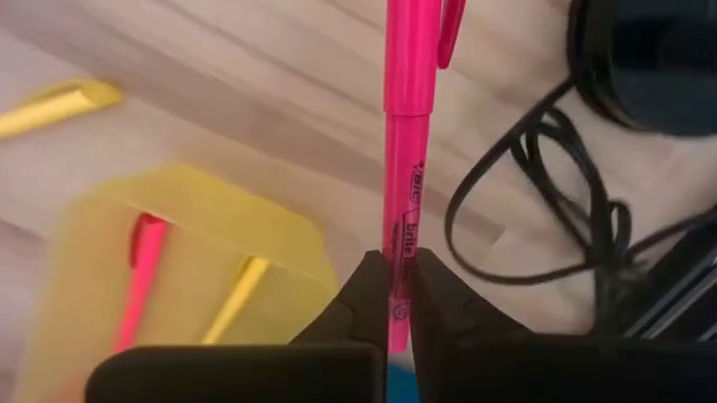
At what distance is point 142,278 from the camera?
23.4cm

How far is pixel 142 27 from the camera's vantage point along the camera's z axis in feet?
0.600

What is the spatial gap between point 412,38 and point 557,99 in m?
0.156

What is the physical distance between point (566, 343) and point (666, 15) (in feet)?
0.685

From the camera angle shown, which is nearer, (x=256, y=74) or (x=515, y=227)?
(x=256, y=74)

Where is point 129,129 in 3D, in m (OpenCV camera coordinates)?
(-0.125, -0.039, 0.203)

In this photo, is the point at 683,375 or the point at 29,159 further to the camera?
the point at 29,159

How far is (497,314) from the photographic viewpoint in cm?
6.8

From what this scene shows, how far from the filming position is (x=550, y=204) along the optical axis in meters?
0.225

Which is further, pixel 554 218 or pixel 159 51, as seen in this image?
pixel 554 218

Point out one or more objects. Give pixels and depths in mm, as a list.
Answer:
- yellow marker (236,297): 246 mm
- red marker (136,282): 236 mm

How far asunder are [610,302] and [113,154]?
344 mm

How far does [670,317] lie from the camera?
27.4 centimetres

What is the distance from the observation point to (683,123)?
0.196m

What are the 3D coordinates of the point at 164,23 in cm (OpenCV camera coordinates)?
(-9.6, -8.8, 18.3)

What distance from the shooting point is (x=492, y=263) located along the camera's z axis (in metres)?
0.253

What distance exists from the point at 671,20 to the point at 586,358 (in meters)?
0.209

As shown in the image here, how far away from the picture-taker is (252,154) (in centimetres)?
21.3
